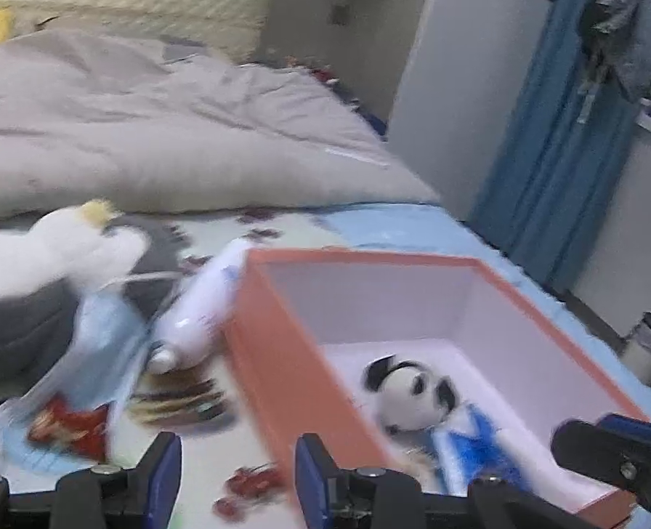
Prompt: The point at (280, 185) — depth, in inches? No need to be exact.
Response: 34 inches

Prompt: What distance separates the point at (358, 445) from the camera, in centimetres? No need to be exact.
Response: 33 centimetres

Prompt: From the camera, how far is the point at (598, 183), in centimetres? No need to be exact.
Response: 220 centimetres

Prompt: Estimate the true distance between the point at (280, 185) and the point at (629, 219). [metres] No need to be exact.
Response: 1.99 metres

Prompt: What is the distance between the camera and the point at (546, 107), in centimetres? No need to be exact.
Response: 235 centimetres

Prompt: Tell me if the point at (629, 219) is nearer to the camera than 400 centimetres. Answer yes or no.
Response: yes

